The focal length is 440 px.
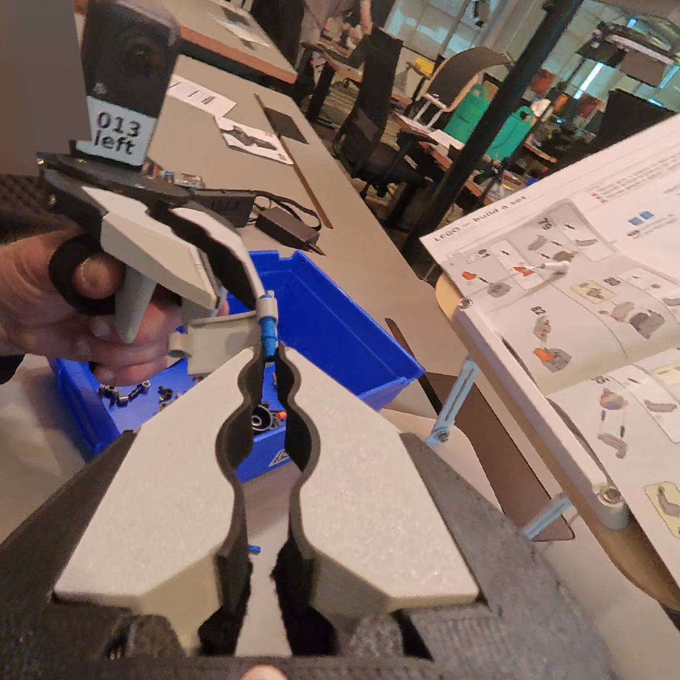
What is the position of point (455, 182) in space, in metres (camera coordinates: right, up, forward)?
(0.241, 0.340, 1.084)

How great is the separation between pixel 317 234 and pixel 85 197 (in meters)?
0.66

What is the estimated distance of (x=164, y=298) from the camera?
239mm

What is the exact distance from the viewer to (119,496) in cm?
7.0

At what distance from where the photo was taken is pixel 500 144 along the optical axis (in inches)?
113.60

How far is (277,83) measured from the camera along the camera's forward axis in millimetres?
1892

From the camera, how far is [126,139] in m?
0.25

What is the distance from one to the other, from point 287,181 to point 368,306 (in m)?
0.47

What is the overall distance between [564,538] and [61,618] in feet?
1.93

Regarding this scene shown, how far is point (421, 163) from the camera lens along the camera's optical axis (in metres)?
2.90

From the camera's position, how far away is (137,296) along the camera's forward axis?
0.18 m

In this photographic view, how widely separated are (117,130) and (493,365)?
32.0 centimetres

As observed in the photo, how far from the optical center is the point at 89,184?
0.687 ft

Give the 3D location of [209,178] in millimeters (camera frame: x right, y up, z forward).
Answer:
(-264, 313, 873)

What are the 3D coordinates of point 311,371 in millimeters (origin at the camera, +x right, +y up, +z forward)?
(-9, -9, 117)

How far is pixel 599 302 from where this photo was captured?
0.39m
